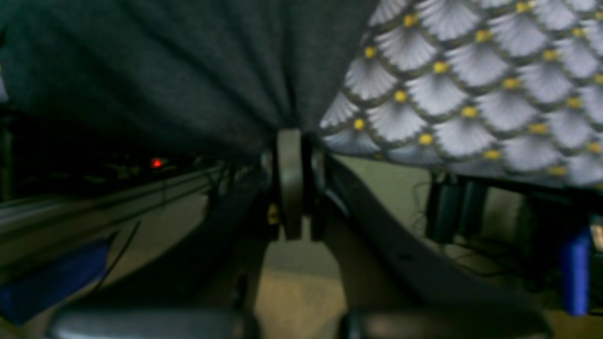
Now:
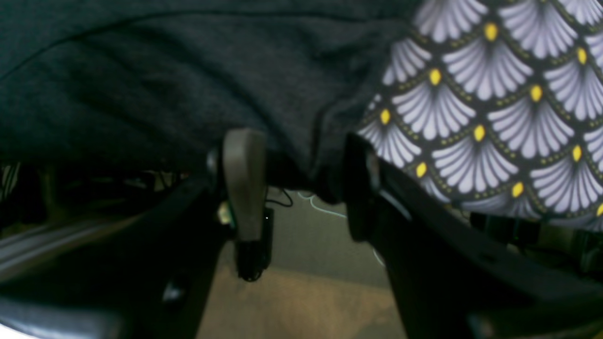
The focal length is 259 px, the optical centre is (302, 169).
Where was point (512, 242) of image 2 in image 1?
[460, 233]
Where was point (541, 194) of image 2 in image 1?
[439, 143]
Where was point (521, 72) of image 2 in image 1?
[424, 53]
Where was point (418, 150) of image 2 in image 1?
[352, 109]
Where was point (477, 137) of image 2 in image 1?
[394, 100]
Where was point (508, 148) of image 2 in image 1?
[416, 108]
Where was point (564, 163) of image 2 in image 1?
[454, 120]
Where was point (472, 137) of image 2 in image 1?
[391, 100]
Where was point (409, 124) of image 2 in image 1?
[345, 89]
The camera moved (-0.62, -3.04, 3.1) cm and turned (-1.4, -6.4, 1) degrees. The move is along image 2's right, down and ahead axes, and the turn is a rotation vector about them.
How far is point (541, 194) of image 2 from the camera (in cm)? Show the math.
Same point in image 1: (439, 143)
Lens distortion: small
With the camera's turn undone = (439, 143) rotated by (1.4, 6.4, -1) degrees = (478, 132)
Shift in x = 478 - 541 = -63 px
Pixels from centre = 478 - 302 = 176 px
Depth = (focal length × move right - pixels from centre × move ahead) / shift = (259 × (-0.62) - 176 × 3.1) / (-63) = (-160.58 - 545.6) / (-63) = -706.18 / (-63) = 11.2 cm
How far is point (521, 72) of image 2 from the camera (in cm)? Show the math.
Same point in image 1: (424, 53)
Lens distortion: small
With the camera's turn undone = (424, 53) rotated by (1.4, 6.4, -1) degrees = (461, 35)
Shift in x = 461 - 521 = -60 px
Pixels from centre = 461 - 302 = 159 px
Depth = (focal length × move right - pixels from centre × move ahead) / shift = (259 × (-0.62) - 159 × 3.1) / (-60) = (-160.58 - 492.9) / (-60) = -653.48 / (-60) = 10.9 cm
